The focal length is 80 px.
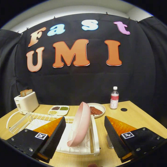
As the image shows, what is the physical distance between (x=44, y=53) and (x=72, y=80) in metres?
0.45

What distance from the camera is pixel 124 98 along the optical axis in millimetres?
690

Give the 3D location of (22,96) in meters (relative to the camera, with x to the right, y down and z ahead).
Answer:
(-0.476, 0.108, 0.446)

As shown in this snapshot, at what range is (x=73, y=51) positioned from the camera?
0.65 m

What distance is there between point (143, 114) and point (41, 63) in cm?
104.4

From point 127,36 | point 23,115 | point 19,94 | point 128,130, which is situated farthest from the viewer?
point 19,94

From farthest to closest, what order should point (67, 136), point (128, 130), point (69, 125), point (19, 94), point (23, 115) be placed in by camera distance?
1. point (19, 94)
2. point (23, 115)
3. point (69, 125)
4. point (67, 136)
5. point (128, 130)

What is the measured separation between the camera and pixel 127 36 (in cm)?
57.2

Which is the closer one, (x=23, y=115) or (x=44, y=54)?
(x=23, y=115)

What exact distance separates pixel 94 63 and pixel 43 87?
0.59m

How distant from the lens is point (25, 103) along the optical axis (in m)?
0.43

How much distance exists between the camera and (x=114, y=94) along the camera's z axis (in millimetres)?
504

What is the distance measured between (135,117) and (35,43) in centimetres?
124.7

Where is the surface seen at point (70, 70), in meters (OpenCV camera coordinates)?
(-0.116, -0.139, 0.684)

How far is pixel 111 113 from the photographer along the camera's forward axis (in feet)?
1.54

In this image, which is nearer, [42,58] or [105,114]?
[105,114]

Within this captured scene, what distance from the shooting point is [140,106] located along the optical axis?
667 millimetres

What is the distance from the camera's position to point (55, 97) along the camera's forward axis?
0.74 m

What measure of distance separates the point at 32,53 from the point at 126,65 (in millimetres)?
1028

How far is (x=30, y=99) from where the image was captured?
0.50 metres

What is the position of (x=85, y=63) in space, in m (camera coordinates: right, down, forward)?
(0.020, -0.203, 0.664)

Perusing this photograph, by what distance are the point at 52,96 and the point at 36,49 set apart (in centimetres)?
65.2

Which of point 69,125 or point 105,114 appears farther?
point 105,114
